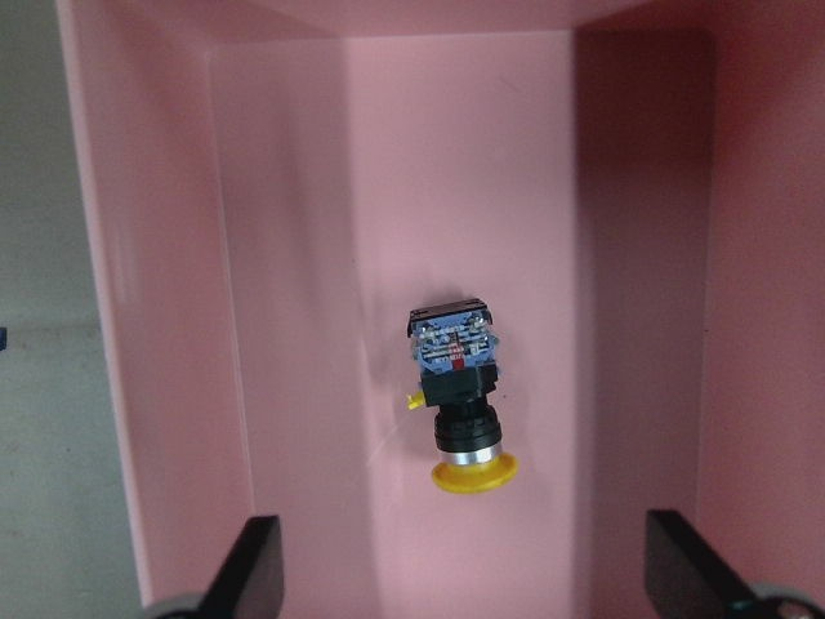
How far in front of the tool tip does the pink bin @ column 155, row 324 sit along the gripper's pointing direction, ignoring sideways offset? Answer in millimeters. Just the number. Answer: 41
What's the gripper-frame vertical offset between the gripper's line and the pink bin @ column 155, row 324? Answer in millimeters. Answer: 49 up
Do you need to move left to be aligned with the pink bin @ column 155, row 324? (Y/N) Answer: Y.
